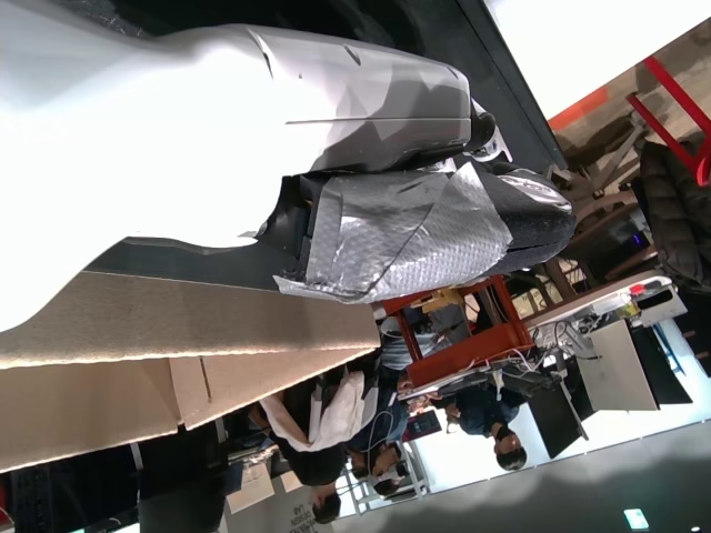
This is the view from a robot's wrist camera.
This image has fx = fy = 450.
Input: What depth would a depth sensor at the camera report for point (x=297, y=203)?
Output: 3.7 inches.
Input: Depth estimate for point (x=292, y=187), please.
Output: 3.6 inches.
